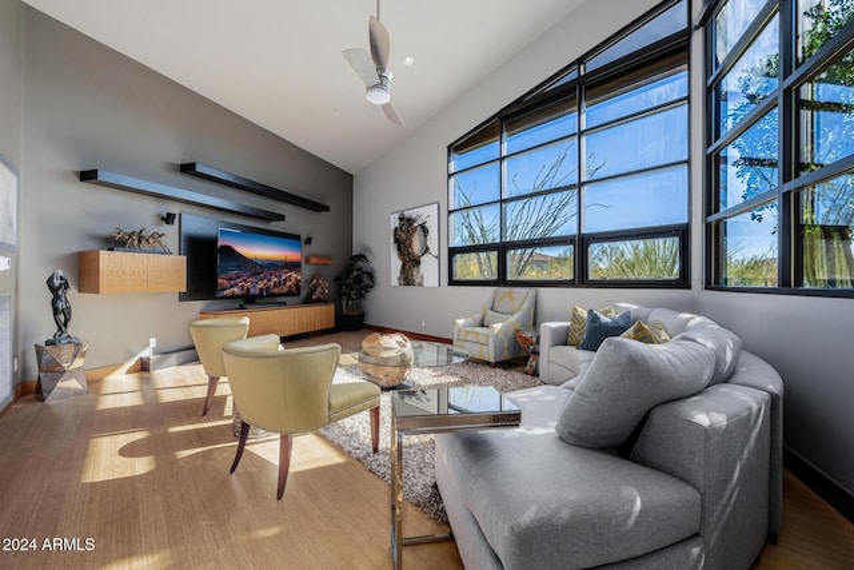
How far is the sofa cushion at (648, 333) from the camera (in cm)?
252.1
